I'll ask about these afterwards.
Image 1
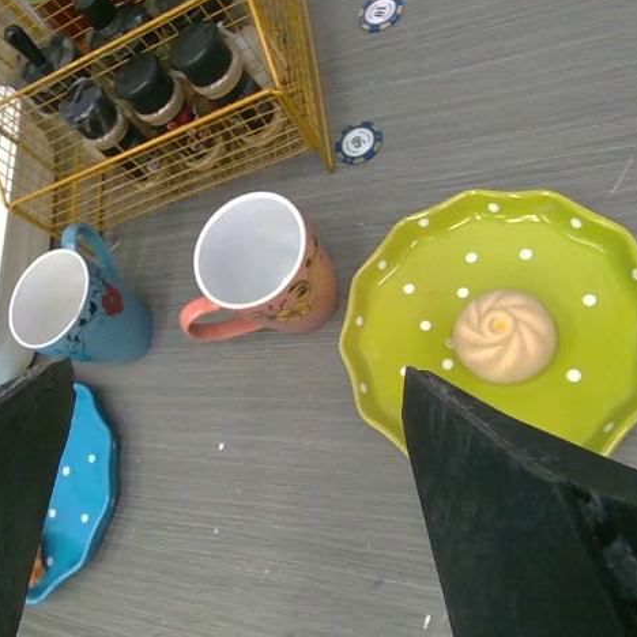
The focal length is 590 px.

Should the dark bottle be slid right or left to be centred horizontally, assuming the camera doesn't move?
Right.

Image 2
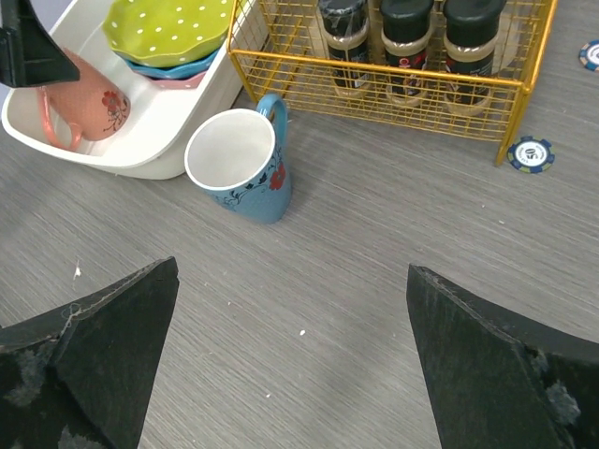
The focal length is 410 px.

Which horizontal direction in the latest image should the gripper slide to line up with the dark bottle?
Right.

